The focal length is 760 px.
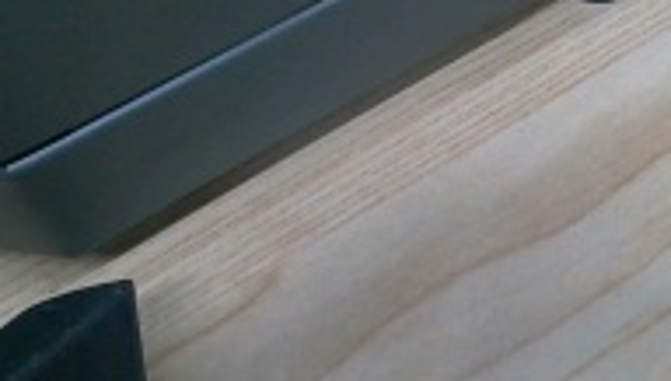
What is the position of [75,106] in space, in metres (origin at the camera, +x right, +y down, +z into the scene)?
(-0.026, -0.008, 0.081)

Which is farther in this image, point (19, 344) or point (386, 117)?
point (386, 117)

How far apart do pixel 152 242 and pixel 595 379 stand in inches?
2.48

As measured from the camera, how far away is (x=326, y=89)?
104mm

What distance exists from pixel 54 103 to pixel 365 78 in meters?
0.04

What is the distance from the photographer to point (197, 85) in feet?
0.29

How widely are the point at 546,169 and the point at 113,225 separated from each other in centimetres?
6.1

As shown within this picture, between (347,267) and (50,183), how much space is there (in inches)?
1.54

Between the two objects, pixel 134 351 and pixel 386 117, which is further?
pixel 386 117

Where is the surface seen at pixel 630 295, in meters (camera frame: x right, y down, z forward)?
(0.040, 0.014, 0.098)

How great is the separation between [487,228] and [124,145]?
0.162 ft

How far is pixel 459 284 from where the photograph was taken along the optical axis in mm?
101

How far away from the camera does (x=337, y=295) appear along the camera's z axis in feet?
0.33

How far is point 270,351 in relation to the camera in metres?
0.10

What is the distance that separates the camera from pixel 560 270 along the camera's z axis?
0.332 ft

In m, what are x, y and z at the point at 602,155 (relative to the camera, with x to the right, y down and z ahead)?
(0.040, -0.005, 0.111)

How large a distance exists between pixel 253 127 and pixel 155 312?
0.03 metres

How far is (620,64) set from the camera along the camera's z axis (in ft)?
0.40

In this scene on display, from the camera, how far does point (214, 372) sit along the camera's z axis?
97 millimetres

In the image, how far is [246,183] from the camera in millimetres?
113

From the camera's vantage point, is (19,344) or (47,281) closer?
(19,344)
